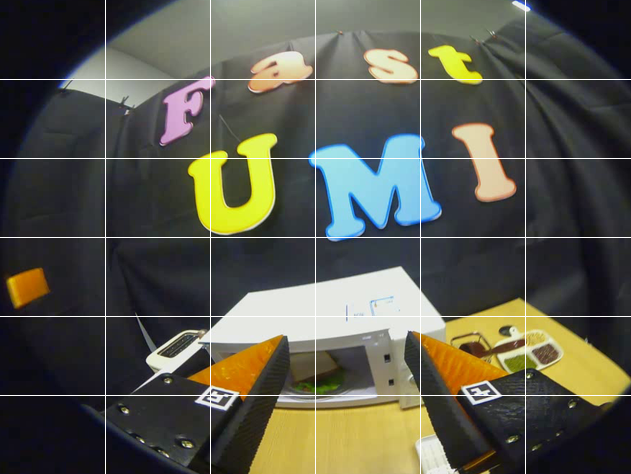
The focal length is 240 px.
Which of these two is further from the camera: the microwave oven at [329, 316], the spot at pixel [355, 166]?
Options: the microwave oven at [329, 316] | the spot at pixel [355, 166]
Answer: the spot at pixel [355, 166]
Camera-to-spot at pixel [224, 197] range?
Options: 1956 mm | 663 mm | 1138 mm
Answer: 663 mm
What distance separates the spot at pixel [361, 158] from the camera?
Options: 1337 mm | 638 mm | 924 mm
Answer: 638 mm
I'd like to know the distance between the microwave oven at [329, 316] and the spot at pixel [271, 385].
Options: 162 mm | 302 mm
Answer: 302 mm
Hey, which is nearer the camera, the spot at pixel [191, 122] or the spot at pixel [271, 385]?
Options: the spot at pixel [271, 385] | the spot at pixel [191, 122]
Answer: the spot at pixel [271, 385]
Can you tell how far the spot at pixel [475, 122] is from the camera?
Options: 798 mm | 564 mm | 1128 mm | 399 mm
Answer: 564 mm
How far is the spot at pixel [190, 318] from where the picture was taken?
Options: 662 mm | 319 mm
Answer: 662 mm
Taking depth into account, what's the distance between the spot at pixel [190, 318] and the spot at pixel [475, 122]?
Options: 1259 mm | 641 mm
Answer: 1259 mm
